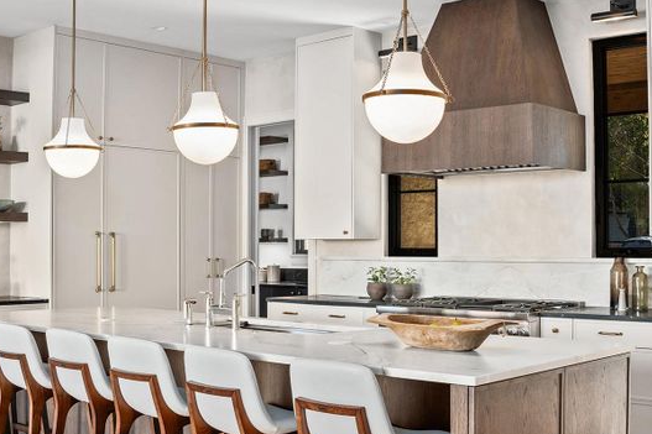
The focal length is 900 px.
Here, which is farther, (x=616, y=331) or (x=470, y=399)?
(x=616, y=331)

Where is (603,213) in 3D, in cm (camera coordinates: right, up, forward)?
(177, 3, 565)

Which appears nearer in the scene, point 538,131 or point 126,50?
point 538,131

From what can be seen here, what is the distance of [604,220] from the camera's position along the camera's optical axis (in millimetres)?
5650

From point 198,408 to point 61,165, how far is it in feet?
6.74

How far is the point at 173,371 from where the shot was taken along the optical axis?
4.30m

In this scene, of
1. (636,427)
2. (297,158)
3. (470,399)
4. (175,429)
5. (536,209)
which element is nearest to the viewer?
(470,399)

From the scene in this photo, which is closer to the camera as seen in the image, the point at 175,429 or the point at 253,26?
the point at 175,429

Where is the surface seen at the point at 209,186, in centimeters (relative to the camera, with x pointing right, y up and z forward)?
(-98, 26, 775)

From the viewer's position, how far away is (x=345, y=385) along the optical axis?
108 inches

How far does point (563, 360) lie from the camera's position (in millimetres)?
3001

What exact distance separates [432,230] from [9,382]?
320cm

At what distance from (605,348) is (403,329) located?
772 millimetres

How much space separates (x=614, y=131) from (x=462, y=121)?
100cm

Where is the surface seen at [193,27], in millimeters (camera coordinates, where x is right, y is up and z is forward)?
(-967, 1392, 6810)

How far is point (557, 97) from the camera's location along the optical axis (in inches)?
218

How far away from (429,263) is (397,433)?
3.52 m

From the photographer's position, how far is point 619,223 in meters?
5.60

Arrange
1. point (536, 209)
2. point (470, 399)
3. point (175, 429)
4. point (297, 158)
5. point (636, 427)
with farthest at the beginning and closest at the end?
1. point (297, 158)
2. point (536, 209)
3. point (636, 427)
4. point (175, 429)
5. point (470, 399)

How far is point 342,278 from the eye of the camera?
23.1 ft

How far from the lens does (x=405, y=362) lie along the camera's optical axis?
2.92 meters

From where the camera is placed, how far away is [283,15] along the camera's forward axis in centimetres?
639

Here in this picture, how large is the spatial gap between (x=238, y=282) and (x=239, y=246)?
1.04 feet
